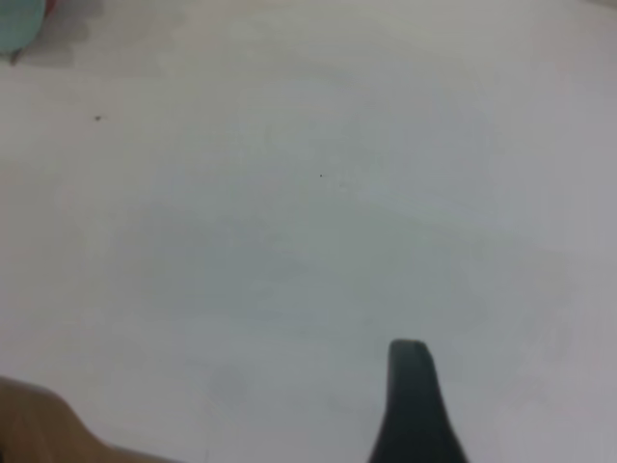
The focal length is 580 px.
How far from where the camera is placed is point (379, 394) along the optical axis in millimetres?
434

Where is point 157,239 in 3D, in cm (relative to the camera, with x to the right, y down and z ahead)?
(-12.1, 0.3, 48.9)

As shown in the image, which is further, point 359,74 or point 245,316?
point 359,74

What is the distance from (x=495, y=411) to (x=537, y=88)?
350 mm

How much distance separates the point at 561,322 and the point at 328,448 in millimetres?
215

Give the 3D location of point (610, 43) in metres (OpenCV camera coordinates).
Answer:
(0.343, -0.215, 0.660)

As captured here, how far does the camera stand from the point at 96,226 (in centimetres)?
49.1

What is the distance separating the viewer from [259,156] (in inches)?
21.37

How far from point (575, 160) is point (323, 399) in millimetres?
340

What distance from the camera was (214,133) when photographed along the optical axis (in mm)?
553

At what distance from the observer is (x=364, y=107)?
584mm

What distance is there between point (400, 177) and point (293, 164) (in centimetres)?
9.9

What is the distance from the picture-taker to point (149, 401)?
41.9 cm

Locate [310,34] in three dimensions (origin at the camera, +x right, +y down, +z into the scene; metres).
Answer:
(0.008, -0.217, 0.633)

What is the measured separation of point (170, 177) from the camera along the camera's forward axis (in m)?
0.52

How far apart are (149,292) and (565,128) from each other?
428 mm

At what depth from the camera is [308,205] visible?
518mm

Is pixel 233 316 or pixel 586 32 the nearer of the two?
pixel 233 316

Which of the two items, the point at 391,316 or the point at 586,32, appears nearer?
the point at 391,316

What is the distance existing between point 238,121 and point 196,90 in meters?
0.06

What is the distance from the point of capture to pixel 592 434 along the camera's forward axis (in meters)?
0.43
